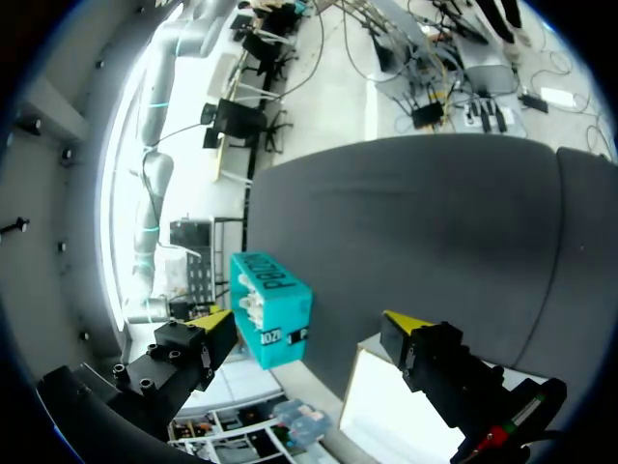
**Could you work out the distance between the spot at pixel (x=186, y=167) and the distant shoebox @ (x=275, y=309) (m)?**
3.01 m

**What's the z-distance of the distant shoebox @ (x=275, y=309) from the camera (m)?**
0.53 m

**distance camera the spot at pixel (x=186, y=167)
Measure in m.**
2.58 m

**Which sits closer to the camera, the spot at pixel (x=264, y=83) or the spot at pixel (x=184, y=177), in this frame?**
the spot at pixel (x=184, y=177)

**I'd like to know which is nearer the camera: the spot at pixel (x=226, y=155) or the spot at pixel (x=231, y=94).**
the spot at pixel (x=231, y=94)

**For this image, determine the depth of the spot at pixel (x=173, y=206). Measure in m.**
2.58 m

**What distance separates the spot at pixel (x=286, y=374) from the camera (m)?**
2.41 m

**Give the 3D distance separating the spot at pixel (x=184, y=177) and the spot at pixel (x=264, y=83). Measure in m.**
2.29 m

